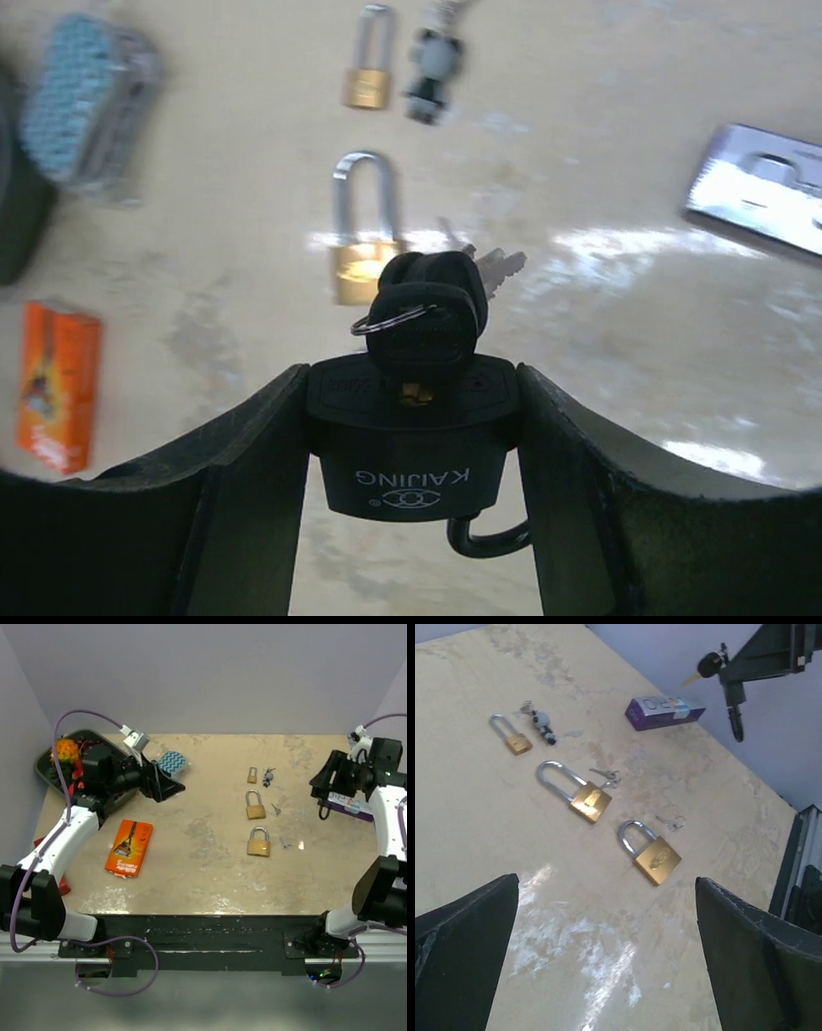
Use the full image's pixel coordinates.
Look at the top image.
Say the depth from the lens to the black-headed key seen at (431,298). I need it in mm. Maybe 116 millimeters.
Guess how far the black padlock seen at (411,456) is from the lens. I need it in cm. 12.2 centimeters from the camera.
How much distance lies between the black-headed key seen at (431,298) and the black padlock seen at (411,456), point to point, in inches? About 1.5 inches apart.
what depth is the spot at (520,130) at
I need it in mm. Somewhere near 333 millimeters.
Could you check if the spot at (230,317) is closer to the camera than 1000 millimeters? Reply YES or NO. YES
